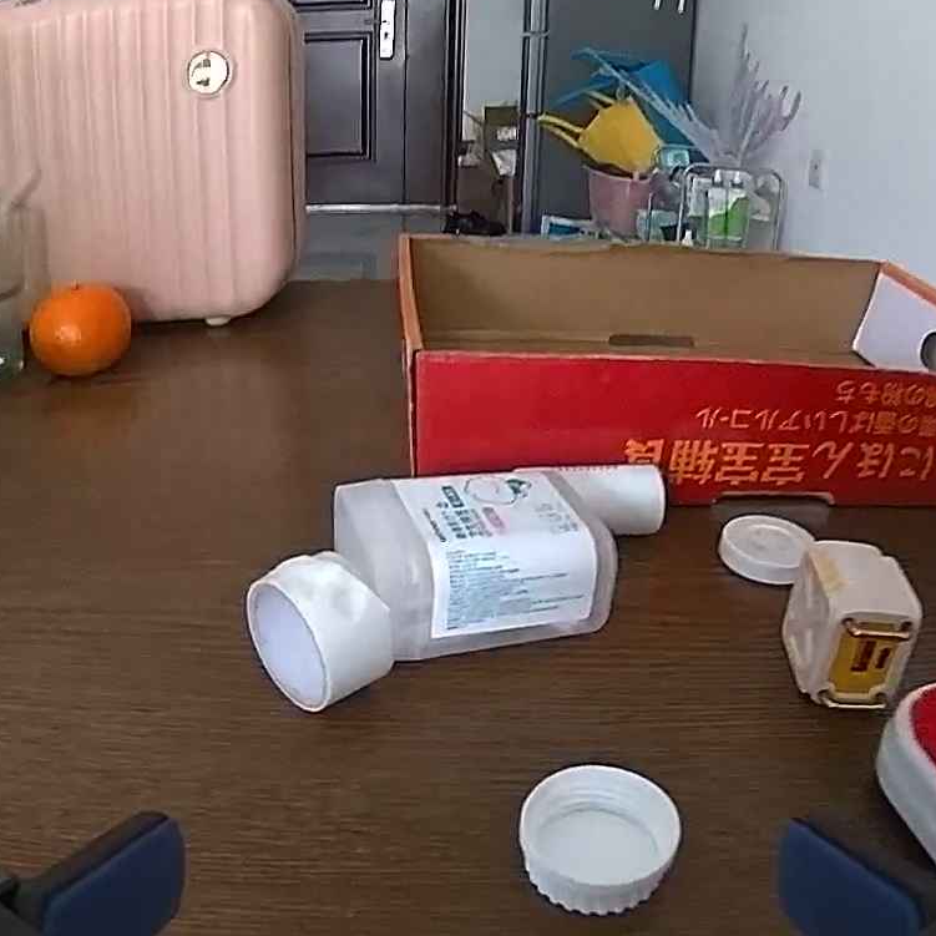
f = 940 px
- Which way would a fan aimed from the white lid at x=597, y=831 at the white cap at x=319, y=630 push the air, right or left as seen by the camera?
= left
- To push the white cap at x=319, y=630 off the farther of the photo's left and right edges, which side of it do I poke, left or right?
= left
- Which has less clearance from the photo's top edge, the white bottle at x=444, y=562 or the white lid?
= the white bottle
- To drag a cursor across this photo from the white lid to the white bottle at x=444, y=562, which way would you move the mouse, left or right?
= left
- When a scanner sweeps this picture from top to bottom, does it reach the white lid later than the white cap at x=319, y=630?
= yes
